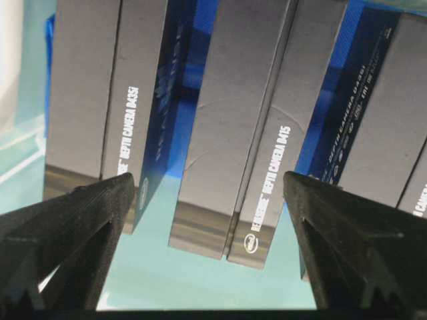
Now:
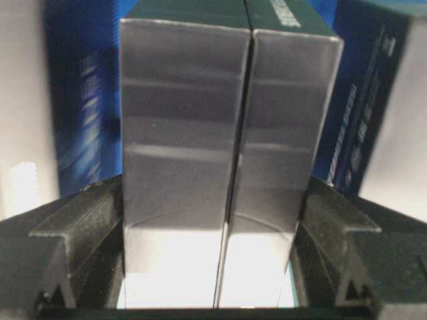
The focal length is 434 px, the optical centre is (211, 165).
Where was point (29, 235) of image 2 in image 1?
on the gripper
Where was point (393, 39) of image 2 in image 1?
[389, 28]
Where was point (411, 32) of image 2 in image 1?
[400, 23]
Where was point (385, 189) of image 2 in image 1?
[376, 131]
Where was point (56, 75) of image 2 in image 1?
[166, 30]
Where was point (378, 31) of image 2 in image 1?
[382, 26]
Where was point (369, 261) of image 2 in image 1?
on the gripper
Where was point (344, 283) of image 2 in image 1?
on the gripper
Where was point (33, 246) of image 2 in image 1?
on the gripper
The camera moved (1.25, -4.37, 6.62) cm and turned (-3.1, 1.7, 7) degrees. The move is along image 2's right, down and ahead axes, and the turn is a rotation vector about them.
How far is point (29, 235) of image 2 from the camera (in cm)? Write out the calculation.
Same point in image 1: it moves with the camera, so can't triangulate
Depth ≈ 9.2 cm
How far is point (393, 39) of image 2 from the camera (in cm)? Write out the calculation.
Same point in image 1: (389, 28)
Lens distortion: small
Corrected for the turn = (389, 28) rotated by (3.1, -1.7, -7) degrees = (358, -17)
Shift in y = -17 - 39 = -56 px
Pixels from centre = -17 - 165 = -182 px
Depth = (focal length · move down - pixels from centre · move ahead) / shift = (434 · (-4.37) - (-182) · 6.62) / (-56) = (-1896.58 - (-1204.84)) / (-56) = -691.74 / (-56) = 12.4 cm
